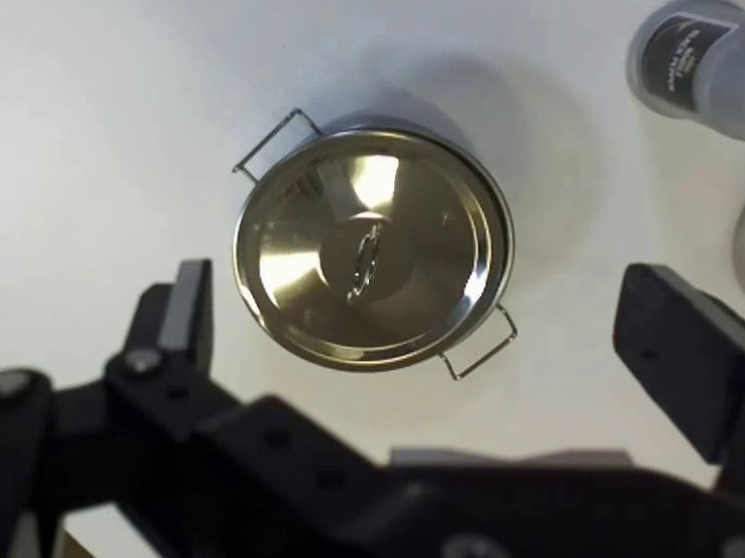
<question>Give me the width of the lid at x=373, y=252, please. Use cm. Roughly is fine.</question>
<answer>Close to 11 cm.</answer>
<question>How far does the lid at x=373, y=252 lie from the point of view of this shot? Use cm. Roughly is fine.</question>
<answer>The depth is 28 cm.</answer>
